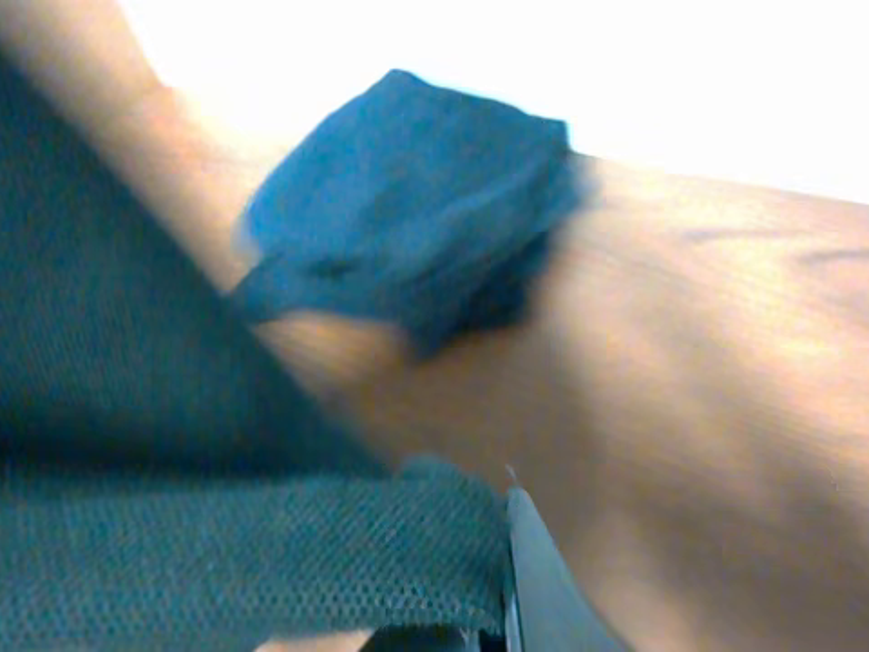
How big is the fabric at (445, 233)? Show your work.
True size ≈ 23.5 cm
Endpoints: (271, 177), (541, 264)
Apparent size = √((541 - 271)² + (264 - 177)²) = 284 px
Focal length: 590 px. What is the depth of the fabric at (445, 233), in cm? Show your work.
Depth = focal length · true size / apparent size = 590 · 23.5 / 284 = 48.8 cm
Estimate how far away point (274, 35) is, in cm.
66.2
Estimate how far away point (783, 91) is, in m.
0.481
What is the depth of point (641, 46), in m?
0.503
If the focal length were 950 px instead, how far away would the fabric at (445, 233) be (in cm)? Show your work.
Depth = focal length · true size / apparent size = 950 · 23.5 / 284 = 78.6 cm
